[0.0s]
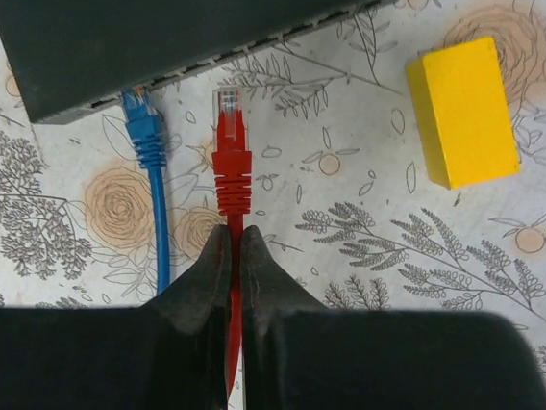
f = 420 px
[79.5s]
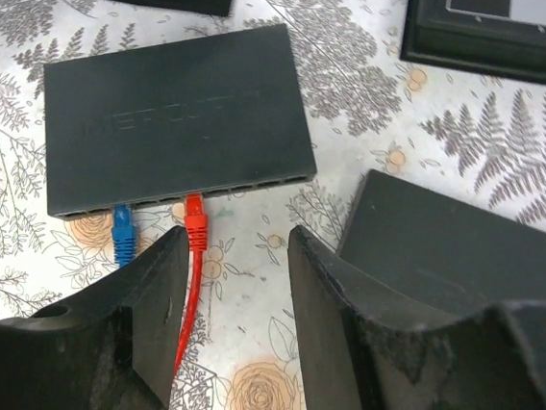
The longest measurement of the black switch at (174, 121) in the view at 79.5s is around 157mm.
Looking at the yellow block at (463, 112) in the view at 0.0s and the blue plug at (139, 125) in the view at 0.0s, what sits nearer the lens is the yellow block.
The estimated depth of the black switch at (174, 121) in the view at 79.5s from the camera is 250mm.
